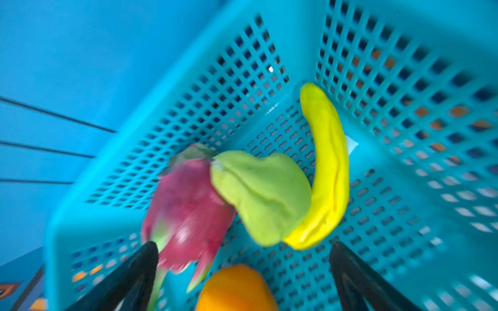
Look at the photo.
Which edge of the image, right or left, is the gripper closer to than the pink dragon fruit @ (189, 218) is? right
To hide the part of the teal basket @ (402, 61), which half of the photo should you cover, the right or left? right
